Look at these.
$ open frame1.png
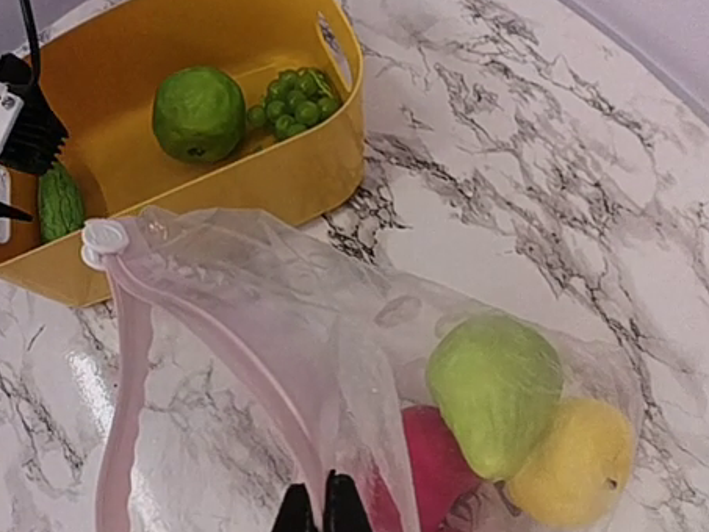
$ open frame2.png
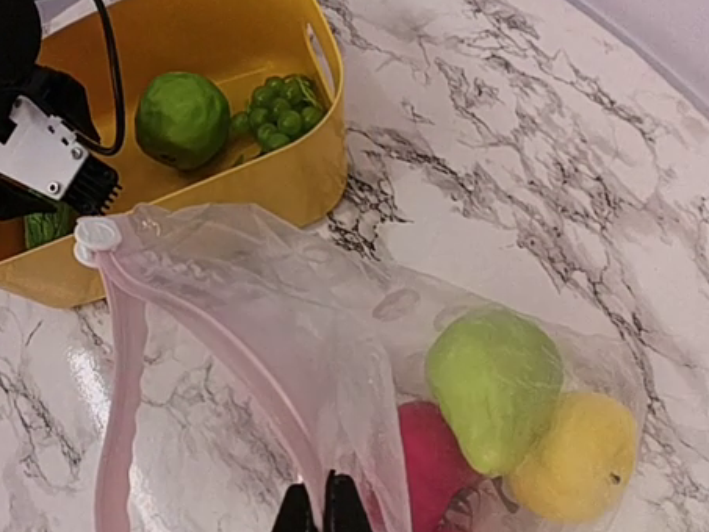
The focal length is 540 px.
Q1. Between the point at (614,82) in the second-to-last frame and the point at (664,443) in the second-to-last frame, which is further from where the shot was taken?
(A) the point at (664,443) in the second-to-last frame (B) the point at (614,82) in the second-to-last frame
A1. B

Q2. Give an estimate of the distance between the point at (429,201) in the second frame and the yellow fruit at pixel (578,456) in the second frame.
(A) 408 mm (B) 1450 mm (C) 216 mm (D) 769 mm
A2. C

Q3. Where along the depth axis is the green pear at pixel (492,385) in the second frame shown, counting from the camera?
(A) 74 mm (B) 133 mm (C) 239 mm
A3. C

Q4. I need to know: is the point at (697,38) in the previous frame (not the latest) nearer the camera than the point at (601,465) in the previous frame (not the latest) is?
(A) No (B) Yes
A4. A

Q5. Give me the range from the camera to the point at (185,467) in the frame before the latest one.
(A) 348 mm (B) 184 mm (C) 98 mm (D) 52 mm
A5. A

